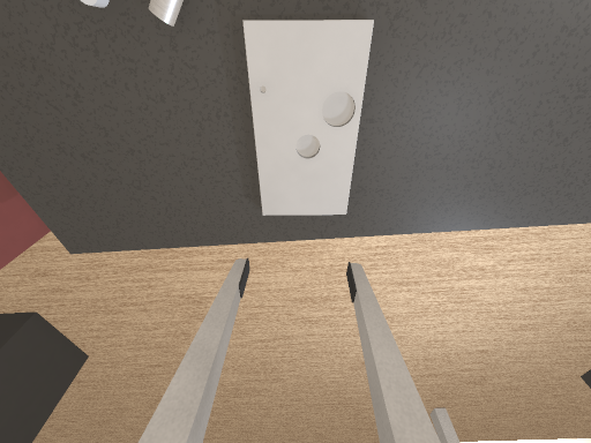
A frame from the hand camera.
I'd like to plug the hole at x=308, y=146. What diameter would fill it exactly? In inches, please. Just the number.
1.1

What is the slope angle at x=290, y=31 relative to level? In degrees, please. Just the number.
0

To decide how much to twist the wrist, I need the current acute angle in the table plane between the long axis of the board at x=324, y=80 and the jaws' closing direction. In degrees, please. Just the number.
89

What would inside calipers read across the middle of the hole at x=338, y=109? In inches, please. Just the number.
1.4

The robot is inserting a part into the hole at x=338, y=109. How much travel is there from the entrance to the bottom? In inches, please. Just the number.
0.2

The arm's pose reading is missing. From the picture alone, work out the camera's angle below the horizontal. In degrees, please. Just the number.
54

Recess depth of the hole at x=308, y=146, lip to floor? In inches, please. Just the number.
0.2

